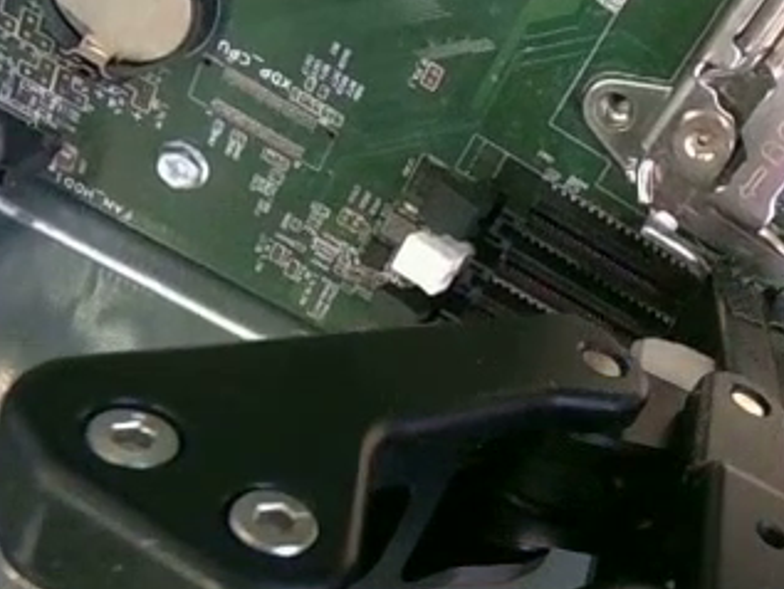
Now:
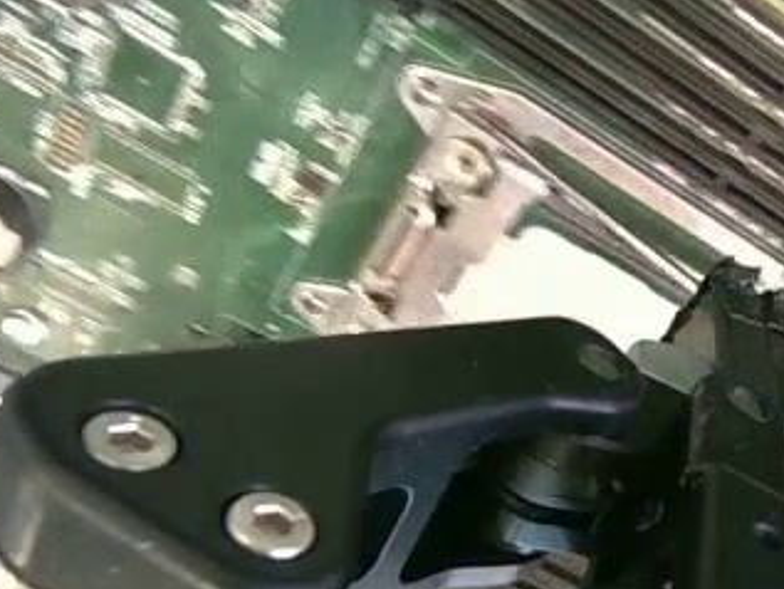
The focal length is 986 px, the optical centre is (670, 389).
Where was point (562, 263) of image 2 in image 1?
out of view
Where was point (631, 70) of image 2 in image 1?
out of view
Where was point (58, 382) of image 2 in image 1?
on the gripper
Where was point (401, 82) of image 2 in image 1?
out of view
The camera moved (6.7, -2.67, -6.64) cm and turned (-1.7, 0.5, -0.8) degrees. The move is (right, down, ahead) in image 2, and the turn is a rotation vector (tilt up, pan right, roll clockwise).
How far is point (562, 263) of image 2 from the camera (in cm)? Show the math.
Same point in image 1: out of view, so can't triangulate
Estimated depth ~ 19.0 cm
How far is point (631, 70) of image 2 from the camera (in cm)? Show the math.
Same point in image 1: out of view, so can't triangulate
Estimated depth ~ 17.2 cm
